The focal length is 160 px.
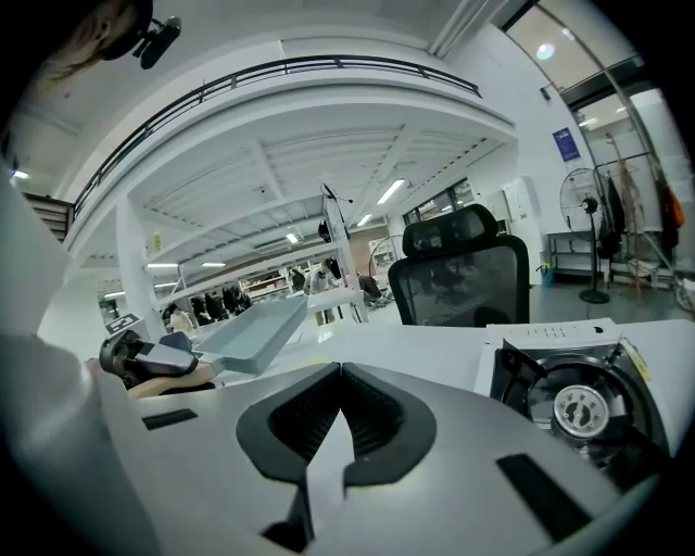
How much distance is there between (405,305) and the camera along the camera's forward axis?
0.634m

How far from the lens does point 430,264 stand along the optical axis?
23.20 inches

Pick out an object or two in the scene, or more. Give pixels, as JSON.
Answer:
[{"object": "stove", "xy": [576, 402]}, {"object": "pan", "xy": [255, 332]}]

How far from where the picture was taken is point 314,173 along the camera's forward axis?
2.440 m

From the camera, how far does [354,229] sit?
4.313 m

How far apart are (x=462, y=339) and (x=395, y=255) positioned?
3.608 meters

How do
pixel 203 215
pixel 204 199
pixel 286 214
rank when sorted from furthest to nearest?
pixel 203 215 > pixel 204 199 > pixel 286 214

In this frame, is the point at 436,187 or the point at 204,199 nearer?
the point at 204,199

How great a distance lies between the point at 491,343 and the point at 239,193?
3265 millimetres

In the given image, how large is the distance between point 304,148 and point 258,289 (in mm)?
2938

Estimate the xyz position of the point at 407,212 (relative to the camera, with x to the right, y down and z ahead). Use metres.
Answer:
(1.775, -1.955, 4.162)

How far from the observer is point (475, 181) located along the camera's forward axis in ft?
8.439

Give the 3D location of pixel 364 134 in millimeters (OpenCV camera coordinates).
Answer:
(280, -2006, 1755)

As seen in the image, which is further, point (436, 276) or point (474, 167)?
point (474, 167)

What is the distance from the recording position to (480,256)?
476 mm

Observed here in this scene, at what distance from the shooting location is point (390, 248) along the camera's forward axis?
386.3 cm

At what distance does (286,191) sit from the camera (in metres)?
2.738

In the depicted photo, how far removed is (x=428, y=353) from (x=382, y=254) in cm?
373.8
